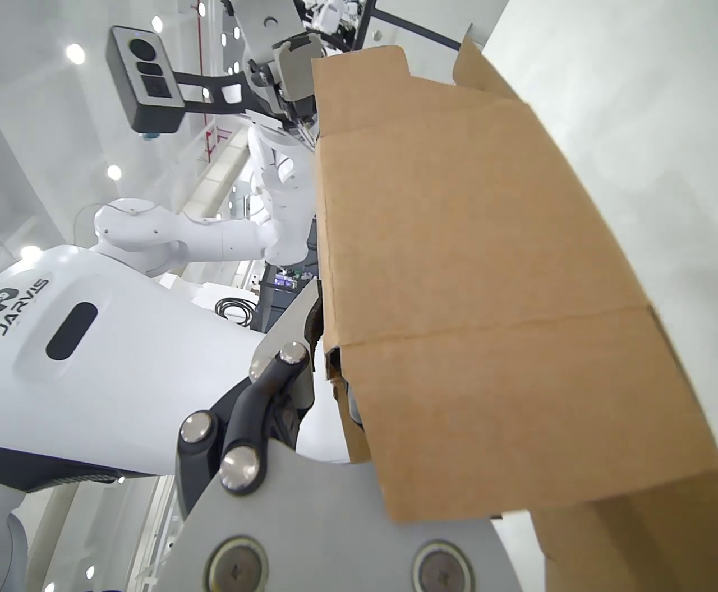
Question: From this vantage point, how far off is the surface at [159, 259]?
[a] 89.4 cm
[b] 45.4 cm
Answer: b

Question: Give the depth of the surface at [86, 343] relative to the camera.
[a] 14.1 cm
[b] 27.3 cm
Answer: b

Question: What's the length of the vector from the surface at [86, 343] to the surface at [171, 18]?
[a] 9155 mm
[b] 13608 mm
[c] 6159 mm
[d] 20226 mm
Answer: c

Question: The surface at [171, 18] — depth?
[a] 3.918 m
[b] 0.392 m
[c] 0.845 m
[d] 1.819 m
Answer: a

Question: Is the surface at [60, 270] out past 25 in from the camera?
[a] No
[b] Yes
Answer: a

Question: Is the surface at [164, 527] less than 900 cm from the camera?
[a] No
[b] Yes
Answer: b

